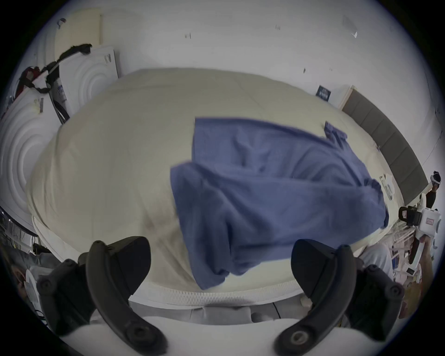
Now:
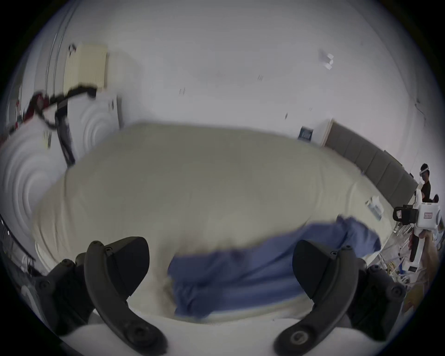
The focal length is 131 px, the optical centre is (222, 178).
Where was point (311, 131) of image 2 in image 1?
[329, 92]
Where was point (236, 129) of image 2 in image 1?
[249, 75]
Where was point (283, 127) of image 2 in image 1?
[300, 82]
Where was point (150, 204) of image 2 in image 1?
[147, 138]
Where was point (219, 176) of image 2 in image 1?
[233, 110]
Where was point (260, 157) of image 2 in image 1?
[277, 101]
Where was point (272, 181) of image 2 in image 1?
[294, 124]
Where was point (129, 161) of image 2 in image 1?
[127, 101]
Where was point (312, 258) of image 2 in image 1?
on the gripper
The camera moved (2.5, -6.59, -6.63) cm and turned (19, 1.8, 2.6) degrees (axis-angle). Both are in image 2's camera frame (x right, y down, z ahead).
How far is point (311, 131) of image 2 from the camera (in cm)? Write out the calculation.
In image 1: (329, 92)
Lens distortion: too large to triangulate
Depth ≈ 116.4 cm
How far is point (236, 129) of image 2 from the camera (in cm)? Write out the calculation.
In image 1: (249, 75)
Lens distortion: too large to triangulate
Depth ≈ 99.7 cm
